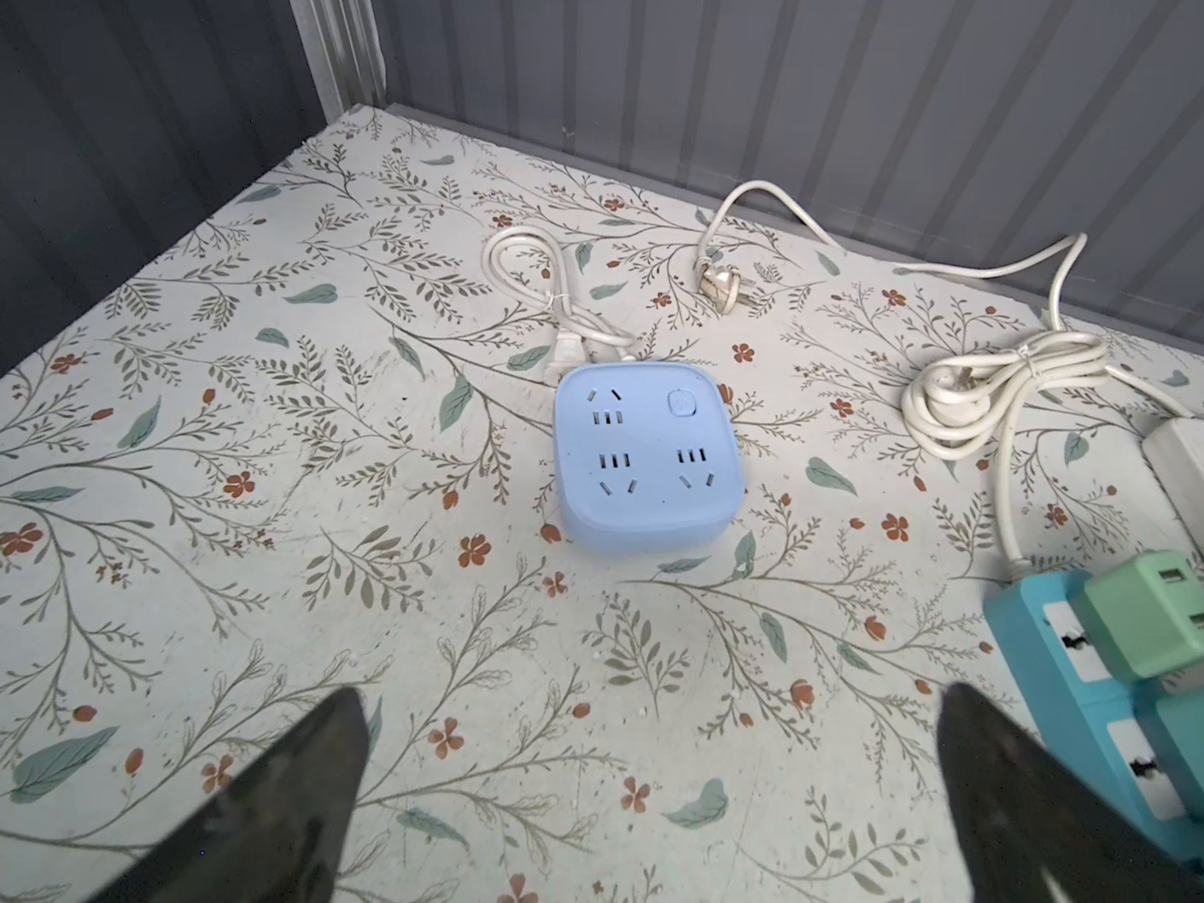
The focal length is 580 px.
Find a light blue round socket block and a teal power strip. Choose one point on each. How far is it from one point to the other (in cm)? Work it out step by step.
Light blue round socket block: pixel (652, 484), depth ~ 29.3 cm
Teal power strip: pixel (1079, 705), depth ~ 25.9 cm
Difference in the image plane ~ 21.2 cm
Depth difference = 29.3 - 25.9 = 3.4 cm
Distance = sqrt(difference in the image plane**2 + depth difference**2) = sqrt(21.2**2 + 3.4**2) = 21.5 cm
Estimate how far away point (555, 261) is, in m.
0.421
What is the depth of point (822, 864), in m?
0.236
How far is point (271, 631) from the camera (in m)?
0.262
